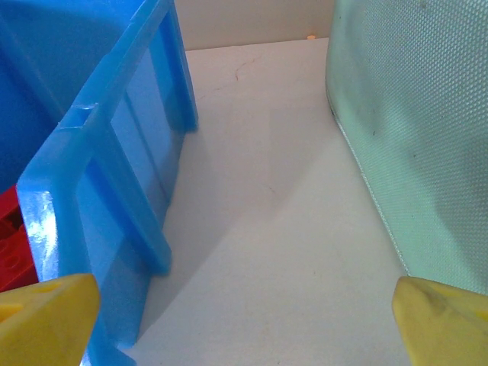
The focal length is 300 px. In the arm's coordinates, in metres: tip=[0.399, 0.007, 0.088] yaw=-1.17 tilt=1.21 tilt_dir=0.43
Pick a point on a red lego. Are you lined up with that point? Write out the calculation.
Red lego: at (17, 270)
Going straight down, the gripper lands at: (257, 350)
Error right in the image: about -0.132 m
Error up in the image: about 0.036 m
Image right, in the arm's axes = (cos(yaw), sin(yaw)) = (cos(-1.17), sin(-1.17)) = (0.390, -0.921)
Image up, in the arm's axes = (-sin(yaw), cos(yaw)) = (0.921, 0.390)
Move = error right * image right + error up * image up = -0.132 * (0.390, -0.921) + 0.036 * (0.921, 0.390) = (-0.018, 0.136) m
Target = tip + move = (0.399, 0.007) + (-0.018, 0.136) = (0.381, 0.143) m
Length of the move = sqrt((-0.018)^2 + 0.136^2) = 0.137 m
Lined up (within 0.02 m)? 0.137 >= 0.02, so no
